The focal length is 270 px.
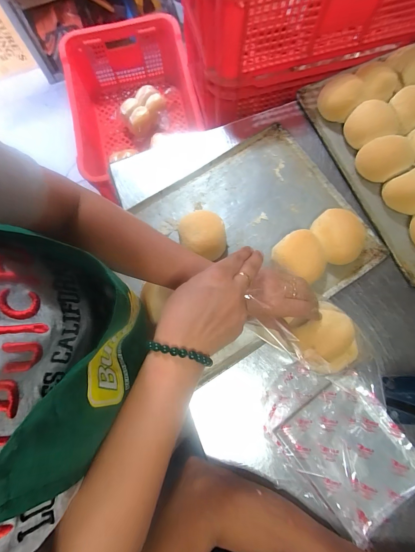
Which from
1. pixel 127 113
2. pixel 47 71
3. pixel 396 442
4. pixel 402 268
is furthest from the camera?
pixel 47 71

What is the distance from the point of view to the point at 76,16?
1.29 metres

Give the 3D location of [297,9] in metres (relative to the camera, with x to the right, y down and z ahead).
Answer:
(0.157, -0.469, 0.481)

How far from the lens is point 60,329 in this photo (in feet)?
0.64

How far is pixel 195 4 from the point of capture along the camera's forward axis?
0.62 meters

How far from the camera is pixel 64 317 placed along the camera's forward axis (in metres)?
0.20

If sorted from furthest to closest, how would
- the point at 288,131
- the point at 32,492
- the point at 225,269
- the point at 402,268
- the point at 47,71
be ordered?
the point at 47,71 > the point at 288,131 > the point at 402,268 > the point at 225,269 > the point at 32,492

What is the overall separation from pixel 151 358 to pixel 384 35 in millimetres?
817

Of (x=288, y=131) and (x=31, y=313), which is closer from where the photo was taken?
(x=31, y=313)

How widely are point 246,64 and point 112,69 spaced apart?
2.046ft

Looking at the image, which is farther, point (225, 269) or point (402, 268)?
point (402, 268)

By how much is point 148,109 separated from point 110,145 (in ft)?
0.59

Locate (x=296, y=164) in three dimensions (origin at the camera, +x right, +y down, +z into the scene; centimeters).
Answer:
(17.2, -21.6, 52.5)

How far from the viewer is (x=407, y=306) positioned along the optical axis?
47.5cm

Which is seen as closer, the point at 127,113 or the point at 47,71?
the point at 127,113

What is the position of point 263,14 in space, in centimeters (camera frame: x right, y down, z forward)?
(9.6, -45.0, 46.9)

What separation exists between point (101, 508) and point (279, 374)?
311 millimetres

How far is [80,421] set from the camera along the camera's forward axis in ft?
0.67

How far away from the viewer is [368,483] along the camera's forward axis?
39.2 cm

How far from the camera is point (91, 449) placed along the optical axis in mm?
210

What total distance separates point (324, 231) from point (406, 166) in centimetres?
20.2

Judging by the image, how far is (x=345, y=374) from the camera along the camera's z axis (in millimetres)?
429

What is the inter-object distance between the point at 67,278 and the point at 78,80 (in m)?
0.97
